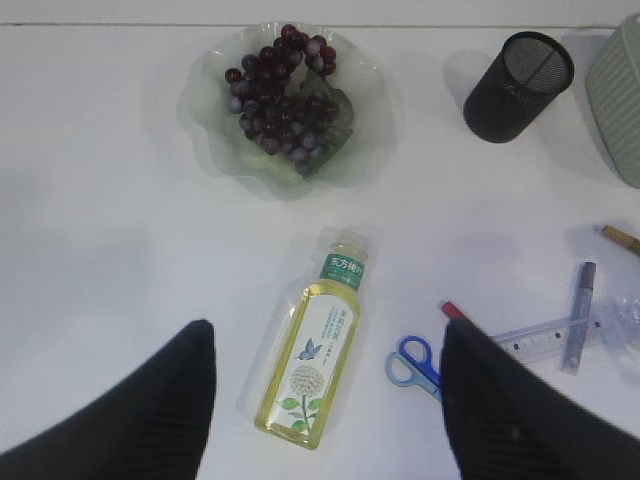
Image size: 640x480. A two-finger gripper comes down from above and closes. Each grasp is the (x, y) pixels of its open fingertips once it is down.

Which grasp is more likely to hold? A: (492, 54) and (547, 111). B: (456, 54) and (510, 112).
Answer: A

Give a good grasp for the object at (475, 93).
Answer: [[497, 51], [548, 109]]

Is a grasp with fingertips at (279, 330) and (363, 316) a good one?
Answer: Yes

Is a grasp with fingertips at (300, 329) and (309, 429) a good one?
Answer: No

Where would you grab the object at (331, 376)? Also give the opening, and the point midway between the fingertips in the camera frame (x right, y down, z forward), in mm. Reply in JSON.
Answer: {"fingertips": [[281, 319], [358, 349]], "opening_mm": 79, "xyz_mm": [-1, 106, 470]}

